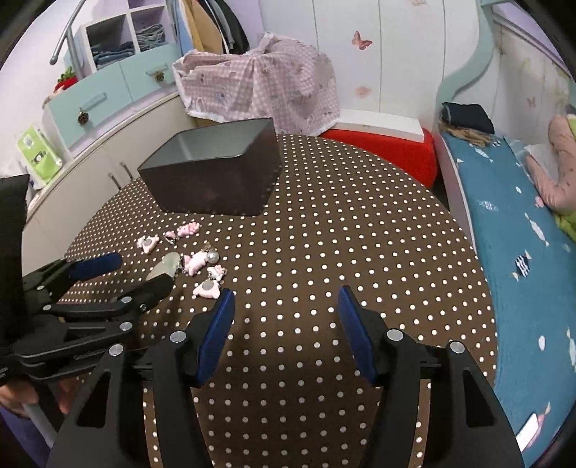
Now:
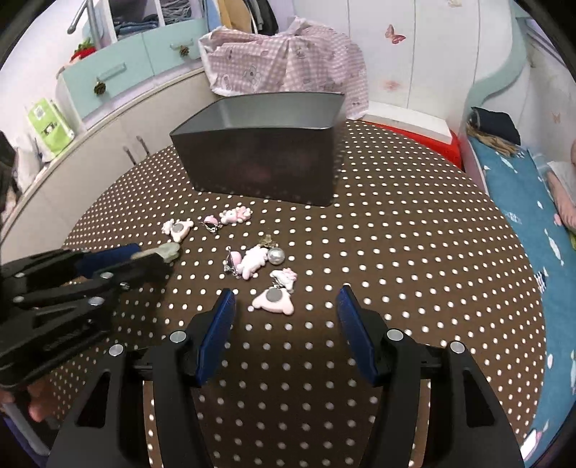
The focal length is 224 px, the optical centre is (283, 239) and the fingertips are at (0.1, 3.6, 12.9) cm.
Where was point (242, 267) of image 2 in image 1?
[188, 267]
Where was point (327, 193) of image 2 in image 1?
[256, 205]
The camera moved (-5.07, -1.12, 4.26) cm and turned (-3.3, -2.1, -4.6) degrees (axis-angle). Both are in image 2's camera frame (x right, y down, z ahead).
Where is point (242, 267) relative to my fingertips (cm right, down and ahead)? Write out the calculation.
Match in image 1: (188, 267)
Lens distortion: too large to triangulate
Depth by eye ≈ 14.3 cm
Right of the camera = (x − centre x) × depth ÷ focal length = (242 − 283) × 14.3 ÷ 224 = -2.6 cm
Down from the camera = (y − centre y) × depth ÷ focal length = (267 − 239) × 14.3 ÷ 224 = 1.8 cm
From the fingertips = (right, down, depth) − fingertips = (-2.6, 1.8, 14.3) − (0.1, 3.6, 12.9) = (-2.7, -1.8, 1.4) cm
Is that point where the fingertips would close? no
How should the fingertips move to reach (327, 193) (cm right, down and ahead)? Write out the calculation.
Match in image 1: (256, 205)
Lens distortion: small
Without the rotation = (256, 205) rotated by (3.3, 2.1, 4.6) degrees = (267, 190)
Shift in x = 267 − 327 = -60 px
Pixels from centre = 267 − 283 = -16 px
Depth = (focal length × move right − pixels from centre × move ahead) ÷ shift = (224 × (-5.07) − (-16) × 4.26) ÷ (-60) = (-1135.68 − (-68.16)) ÷ (-60) = -1067.52 ÷ (-60) = 17.8 cm
Right of the camera ≈ 3.6 cm
Down from the camera ≈ -3.8 cm
From the fingertips = (right, down, depth) − fingertips = (3.6, -3.8, 17.8) − (0.1, 3.6, 12.9) = (3.5, -7.4, 4.9) cm
Is that point where the fingertips would close? no
